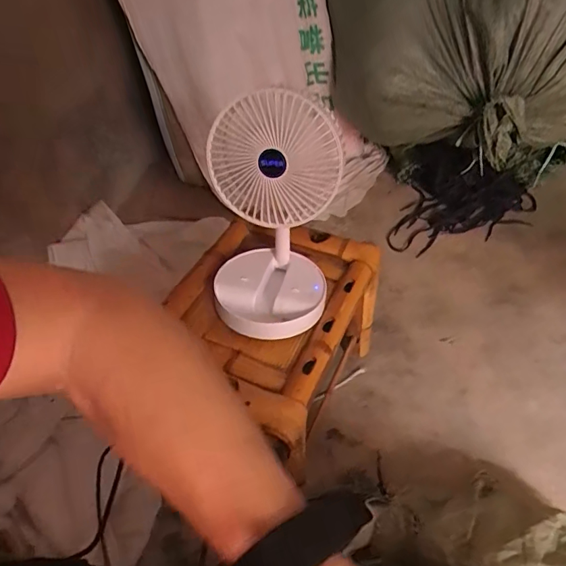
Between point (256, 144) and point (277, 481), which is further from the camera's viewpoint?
point (256, 144)

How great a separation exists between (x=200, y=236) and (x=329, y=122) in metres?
0.729

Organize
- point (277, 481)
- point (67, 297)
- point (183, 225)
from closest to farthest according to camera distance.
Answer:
point (277, 481) < point (67, 297) < point (183, 225)

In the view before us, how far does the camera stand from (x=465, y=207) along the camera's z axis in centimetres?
122.5

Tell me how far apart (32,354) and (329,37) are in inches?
45.82

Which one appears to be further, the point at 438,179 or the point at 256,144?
the point at 438,179

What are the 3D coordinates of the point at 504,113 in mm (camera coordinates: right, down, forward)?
(449, -343, 957)

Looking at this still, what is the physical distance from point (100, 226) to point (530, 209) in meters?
1.093

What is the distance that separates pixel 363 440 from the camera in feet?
2.643

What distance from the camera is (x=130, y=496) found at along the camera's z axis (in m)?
0.755

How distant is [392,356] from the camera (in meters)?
0.939

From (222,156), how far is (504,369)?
0.686m

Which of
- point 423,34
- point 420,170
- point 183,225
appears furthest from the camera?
point 420,170

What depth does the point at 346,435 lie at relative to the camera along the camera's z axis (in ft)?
2.662

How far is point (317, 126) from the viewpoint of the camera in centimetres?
52.0

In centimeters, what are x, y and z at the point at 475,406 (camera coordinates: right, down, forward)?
(34.9, 22.3, 85.4)

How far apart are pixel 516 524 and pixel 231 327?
451 mm

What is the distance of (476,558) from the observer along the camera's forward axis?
1.927 ft

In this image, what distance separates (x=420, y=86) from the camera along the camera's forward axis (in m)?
1.061

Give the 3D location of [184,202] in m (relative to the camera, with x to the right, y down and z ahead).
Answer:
(-0.271, -0.221, 1.292)

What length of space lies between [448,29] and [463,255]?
0.500 m

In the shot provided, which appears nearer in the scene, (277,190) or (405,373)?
(277,190)

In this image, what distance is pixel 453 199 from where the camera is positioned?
4.176 ft
